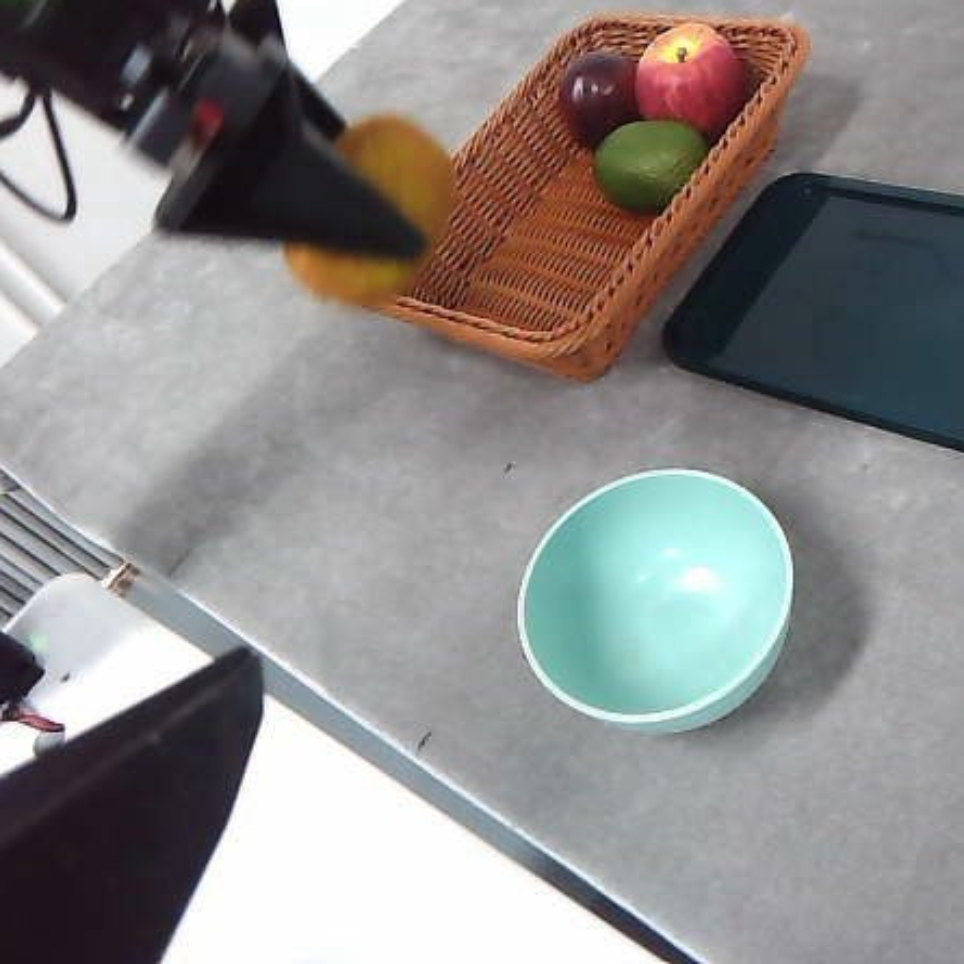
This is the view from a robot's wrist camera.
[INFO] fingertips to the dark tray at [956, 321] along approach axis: 39.4 cm
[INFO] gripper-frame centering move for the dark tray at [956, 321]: right: 17.4 cm; down: 5.4 cm
